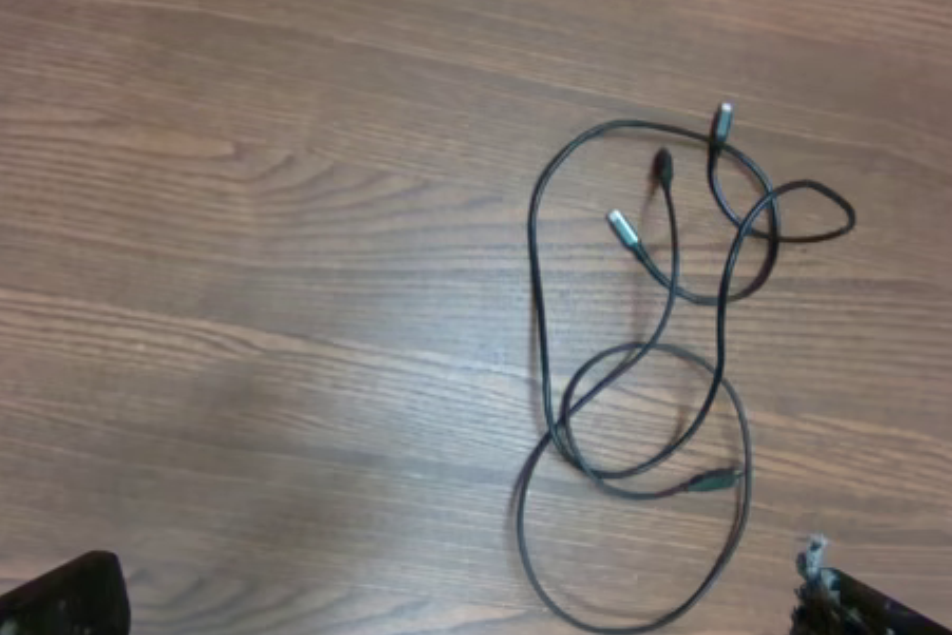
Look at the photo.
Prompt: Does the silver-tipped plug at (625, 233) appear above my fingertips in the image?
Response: yes

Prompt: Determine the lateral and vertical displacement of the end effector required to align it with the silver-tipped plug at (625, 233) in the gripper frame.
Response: 4.4 inches right; 2.7 inches down

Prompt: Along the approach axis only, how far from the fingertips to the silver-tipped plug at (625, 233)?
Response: 16.5 inches

